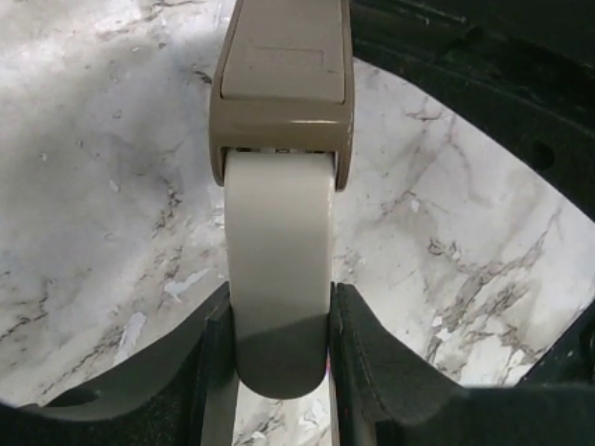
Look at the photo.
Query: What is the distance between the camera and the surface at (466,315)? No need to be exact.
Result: Approx. 31 cm.
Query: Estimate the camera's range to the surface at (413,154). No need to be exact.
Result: Approx. 27 cm.
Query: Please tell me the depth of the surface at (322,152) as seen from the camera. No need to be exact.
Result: Approx. 11 cm.
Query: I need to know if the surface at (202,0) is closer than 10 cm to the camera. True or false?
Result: False.
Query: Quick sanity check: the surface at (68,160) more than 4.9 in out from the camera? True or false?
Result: True.
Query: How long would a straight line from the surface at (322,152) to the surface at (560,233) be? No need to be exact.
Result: Approx. 31 cm.
